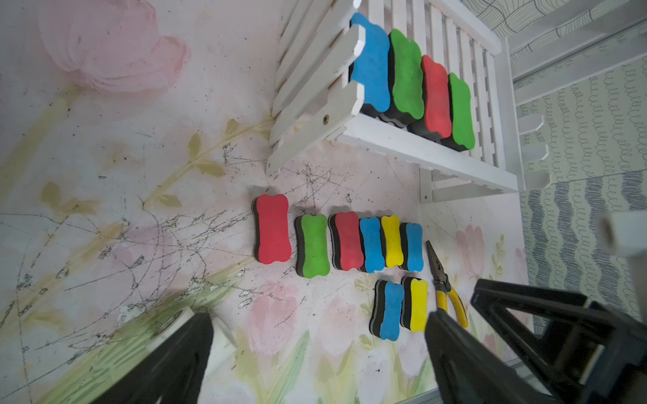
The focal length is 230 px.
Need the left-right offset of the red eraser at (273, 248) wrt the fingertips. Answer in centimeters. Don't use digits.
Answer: Five centimetres to the left.
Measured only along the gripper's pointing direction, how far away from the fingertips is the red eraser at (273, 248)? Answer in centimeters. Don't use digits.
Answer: Thirteen centimetres.
